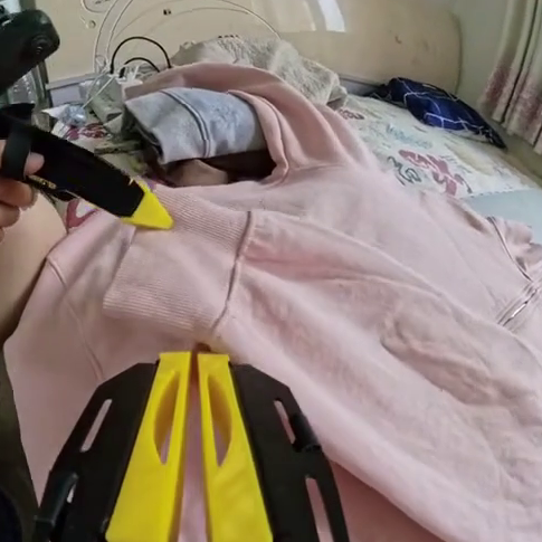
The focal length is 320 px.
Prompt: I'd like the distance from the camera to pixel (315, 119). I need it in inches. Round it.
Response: about 20 inches

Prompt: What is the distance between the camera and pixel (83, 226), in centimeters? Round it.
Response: about 34 centimeters

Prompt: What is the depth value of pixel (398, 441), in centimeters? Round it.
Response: about 20 centimeters

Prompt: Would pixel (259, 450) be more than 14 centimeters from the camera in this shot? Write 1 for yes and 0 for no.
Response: 0

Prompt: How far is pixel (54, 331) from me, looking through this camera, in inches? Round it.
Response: about 9 inches

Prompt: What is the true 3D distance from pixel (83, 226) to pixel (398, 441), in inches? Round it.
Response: about 15 inches

